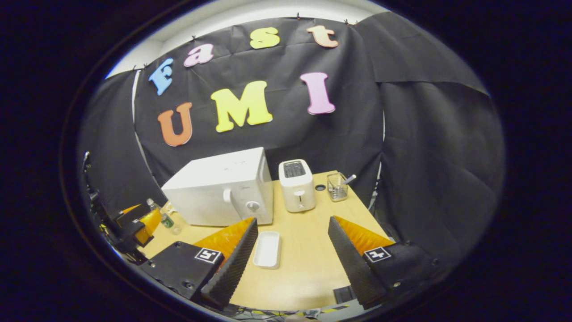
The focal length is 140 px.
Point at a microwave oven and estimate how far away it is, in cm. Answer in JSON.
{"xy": [223, 188], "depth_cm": 41.8}
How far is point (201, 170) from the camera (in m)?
0.527
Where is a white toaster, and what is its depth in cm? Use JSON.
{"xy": [296, 185], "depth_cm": 51.2}
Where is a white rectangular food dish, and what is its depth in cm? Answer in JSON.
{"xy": [267, 249], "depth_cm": 38.9}
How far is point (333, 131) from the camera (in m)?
0.846
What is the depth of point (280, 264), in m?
0.340
